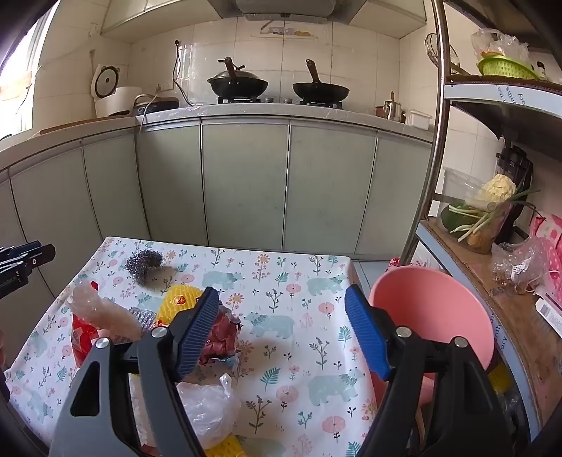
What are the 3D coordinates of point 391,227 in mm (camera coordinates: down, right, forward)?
(-25, 590, 1060)

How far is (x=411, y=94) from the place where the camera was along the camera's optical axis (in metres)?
1.00

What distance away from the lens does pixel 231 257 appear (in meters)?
0.37

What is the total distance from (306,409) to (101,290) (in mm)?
360

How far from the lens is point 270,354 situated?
22.7 centimetres

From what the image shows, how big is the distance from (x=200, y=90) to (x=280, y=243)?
1.20m

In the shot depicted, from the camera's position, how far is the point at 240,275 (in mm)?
343

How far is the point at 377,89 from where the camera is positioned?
117.1 cm

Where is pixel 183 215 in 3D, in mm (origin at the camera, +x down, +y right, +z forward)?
(-87, -513, 1048)

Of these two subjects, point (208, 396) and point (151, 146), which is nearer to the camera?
point (208, 396)

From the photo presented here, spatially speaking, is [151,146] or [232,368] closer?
[232,368]

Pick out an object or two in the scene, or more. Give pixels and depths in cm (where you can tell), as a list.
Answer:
- floral cloth (298, 281): 34.0 cm
- pink basin (431, 316): 31.3 cm
- red wrapper (80, 337)
- metal shelf rack (481, 261)
- crumpled maroon wrapper (222, 335): 19.4 cm
- steel-wool ball (144, 263): 28.7 cm

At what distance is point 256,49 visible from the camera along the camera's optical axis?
1.07 m

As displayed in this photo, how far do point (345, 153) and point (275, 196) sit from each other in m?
0.38

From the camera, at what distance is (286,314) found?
0.28 metres

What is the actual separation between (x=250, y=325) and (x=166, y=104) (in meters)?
1.21

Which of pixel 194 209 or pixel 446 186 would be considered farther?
pixel 194 209

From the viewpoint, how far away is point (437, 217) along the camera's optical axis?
18.65 inches
